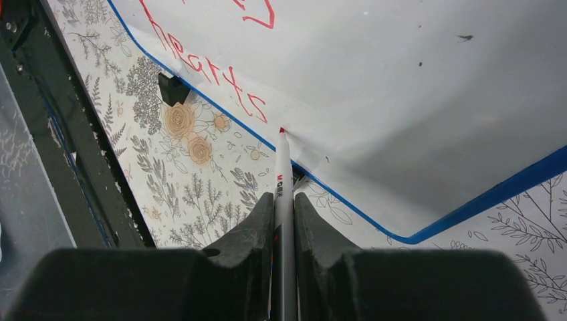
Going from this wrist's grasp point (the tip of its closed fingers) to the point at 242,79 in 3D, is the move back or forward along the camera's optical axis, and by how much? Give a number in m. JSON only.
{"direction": "forward", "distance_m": 0.029}

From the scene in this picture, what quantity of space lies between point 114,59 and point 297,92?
0.953 ft

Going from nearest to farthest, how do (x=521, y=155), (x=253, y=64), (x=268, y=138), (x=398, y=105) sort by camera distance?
(x=521, y=155) → (x=398, y=105) → (x=253, y=64) → (x=268, y=138)

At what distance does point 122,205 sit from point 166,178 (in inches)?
3.22

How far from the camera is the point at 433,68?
0.083m

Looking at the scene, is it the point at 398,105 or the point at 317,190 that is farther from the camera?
the point at 317,190

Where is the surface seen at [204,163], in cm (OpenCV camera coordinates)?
(-8.1, 0.0, 28.7)

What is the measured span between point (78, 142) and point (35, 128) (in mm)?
96

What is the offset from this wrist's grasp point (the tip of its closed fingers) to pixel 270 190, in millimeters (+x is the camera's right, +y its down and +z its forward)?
(-13, 5, 108)

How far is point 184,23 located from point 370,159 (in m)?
0.138

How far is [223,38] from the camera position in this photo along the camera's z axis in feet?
0.514

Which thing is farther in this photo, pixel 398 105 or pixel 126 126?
pixel 126 126

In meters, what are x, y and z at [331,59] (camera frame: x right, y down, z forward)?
(0.018, -0.041, 0.112)

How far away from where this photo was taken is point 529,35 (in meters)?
0.061

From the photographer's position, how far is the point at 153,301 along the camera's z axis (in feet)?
0.100

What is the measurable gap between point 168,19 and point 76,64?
0.259 metres

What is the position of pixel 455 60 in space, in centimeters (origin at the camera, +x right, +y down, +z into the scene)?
(4.5, -2.8, 7.7)

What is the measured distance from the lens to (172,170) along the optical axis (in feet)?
1.004

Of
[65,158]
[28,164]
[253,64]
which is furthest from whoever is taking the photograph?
[28,164]

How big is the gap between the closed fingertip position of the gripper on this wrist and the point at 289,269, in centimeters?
5.1

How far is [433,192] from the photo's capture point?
126 millimetres

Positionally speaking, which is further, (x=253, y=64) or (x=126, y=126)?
(x=126, y=126)

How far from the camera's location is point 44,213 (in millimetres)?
413

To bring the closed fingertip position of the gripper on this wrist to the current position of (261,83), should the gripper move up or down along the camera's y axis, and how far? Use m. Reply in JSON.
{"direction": "up", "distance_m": 0.064}

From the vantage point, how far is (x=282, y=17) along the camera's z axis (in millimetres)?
113

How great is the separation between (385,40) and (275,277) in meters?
0.086

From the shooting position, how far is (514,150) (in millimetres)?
84
